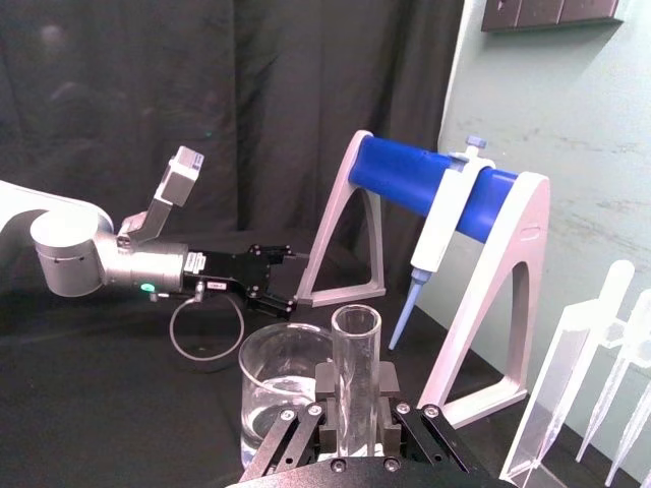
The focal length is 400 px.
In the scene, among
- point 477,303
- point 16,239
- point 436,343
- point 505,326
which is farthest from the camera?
point 505,326

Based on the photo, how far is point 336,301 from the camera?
2.199ft

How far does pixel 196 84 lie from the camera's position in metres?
0.792

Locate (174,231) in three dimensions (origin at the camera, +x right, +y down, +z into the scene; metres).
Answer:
(-0.341, -0.031, 0.908)

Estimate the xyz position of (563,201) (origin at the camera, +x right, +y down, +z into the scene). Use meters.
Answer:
(0.447, -0.081, 0.746)

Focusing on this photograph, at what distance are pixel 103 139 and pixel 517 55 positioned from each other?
83.8 cm

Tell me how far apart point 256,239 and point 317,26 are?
473mm

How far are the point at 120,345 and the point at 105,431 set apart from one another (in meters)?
0.140

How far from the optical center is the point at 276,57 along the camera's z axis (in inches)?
32.88

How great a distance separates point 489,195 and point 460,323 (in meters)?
0.127

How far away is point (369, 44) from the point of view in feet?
2.878

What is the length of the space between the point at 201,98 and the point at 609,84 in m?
0.732

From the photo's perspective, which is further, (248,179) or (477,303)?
(248,179)

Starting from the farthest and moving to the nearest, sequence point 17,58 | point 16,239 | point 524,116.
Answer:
point 524,116
point 17,58
point 16,239

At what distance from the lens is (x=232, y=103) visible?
0.832m

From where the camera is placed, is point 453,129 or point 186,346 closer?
point 186,346

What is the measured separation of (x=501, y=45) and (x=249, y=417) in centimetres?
86.7

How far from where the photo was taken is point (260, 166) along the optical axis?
924 mm

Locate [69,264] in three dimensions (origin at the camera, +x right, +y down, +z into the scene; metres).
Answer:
(-0.266, 0.021, 0.414)

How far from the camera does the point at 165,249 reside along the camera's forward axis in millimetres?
449

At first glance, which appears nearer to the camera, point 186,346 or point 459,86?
point 186,346

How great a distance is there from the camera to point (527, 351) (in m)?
0.450

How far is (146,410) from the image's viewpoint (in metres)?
0.413
